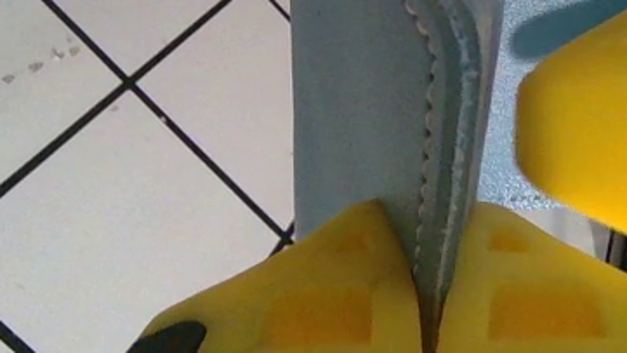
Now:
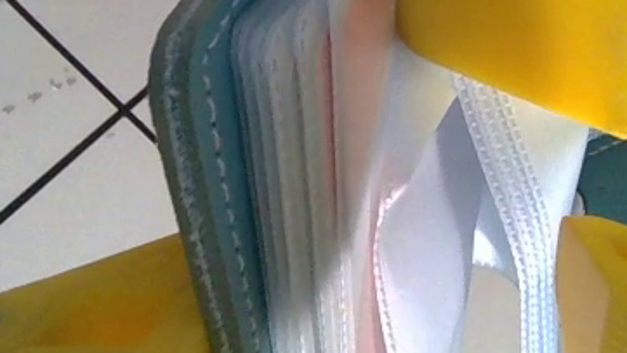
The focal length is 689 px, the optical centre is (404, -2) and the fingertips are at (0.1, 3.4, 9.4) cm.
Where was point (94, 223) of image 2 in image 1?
[97, 199]
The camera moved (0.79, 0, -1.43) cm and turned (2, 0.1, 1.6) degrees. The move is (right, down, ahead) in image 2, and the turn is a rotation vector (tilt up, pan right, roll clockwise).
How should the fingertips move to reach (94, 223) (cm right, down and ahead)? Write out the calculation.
In image 1: (97, 199)
Lens distortion: small, but the parallax is too slight for a reliable depth
Depth ≈ 28.0 cm
Right of the camera = (x - centre x) · depth / focal length = (94 - 404) · 28.0 / 689 = -12.6 cm
Down from the camera = (y - centre y) · depth / focal length = (223 - (-2)) · 28.0 / 689 = 9.1 cm
From the fingertips = (right, down, depth) - fingertips = (-12.6, 9.1, 28.0) - (0.1, 3.4, 9.4) = (-12.7, 5.7, 18.6) cm
If I closed now, would that point be between the fingertips? no
